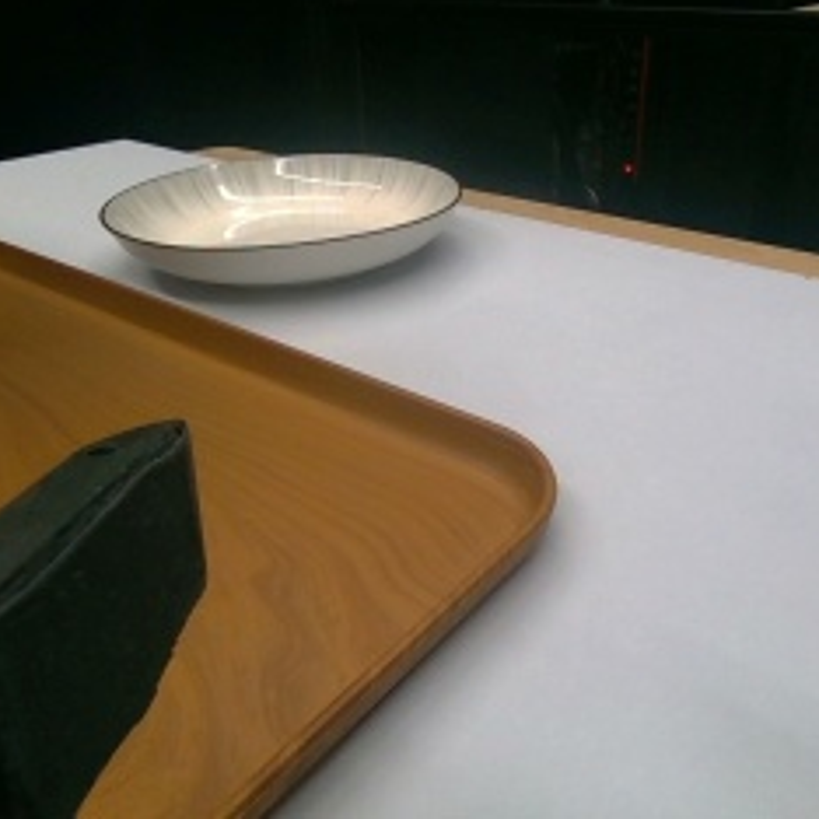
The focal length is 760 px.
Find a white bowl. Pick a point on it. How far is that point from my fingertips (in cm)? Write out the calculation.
Where the fingertips would meet: at (541, 442), depth ≈ 11.2 cm
White bowl: at (285, 218), depth ≈ 44.4 cm
Forward = object depth - fingertip depth = 44.4 - 11.2 = 33.2 cm
Right of the fingertips ≈ -12.4 cm
Down from the fingertips ≈ -11.1 cm
Total distance = √(forward² + right² + down²) = √(33.2² + (-12.4)² + (-11.1)²) = 37.1 cm
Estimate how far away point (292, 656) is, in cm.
16.5
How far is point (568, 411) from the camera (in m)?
0.263
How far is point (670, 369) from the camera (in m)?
0.288
